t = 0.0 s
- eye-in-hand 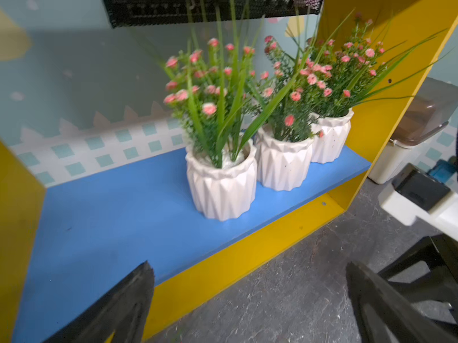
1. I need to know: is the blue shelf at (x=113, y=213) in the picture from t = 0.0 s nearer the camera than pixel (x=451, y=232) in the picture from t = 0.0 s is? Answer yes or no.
no
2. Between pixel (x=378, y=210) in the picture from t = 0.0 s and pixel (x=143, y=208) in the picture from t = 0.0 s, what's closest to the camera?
Pixel (x=143, y=208) in the picture from t = 0.0 s is closer to the camera.
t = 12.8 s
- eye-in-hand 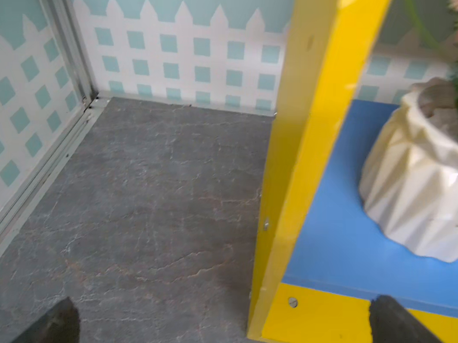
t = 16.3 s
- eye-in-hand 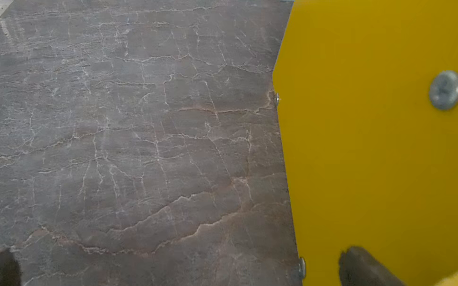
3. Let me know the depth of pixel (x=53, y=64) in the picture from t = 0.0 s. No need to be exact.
Roughly 38 centimetres.
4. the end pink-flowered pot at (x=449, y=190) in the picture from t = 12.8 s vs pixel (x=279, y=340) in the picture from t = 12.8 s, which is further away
pixel (x=279, y=340) in the picture from t = 12.8 s
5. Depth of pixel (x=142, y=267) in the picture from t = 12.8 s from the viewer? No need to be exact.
Pixel (x=142, y=267) in the picture from t = 12.8 s sits about 33 centimetres away.
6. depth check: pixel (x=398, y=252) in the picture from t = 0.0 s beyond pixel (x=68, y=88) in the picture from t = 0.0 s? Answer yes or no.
no
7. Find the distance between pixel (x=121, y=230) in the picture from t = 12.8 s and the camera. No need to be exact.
The depth is 36 centimetres.
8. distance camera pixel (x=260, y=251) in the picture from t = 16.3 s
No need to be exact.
Depth: 21 centimetres.
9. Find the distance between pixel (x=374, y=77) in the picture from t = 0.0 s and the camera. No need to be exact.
It's roughly 23 centimetres from the lens.
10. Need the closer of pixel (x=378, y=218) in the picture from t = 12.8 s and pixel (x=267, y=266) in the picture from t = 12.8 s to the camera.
Pixel (x=267, y=266) in the picture from t = 12.8 s.
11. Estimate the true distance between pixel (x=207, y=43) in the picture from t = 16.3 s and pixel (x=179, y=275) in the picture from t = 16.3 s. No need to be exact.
Just about 21 centimetres.
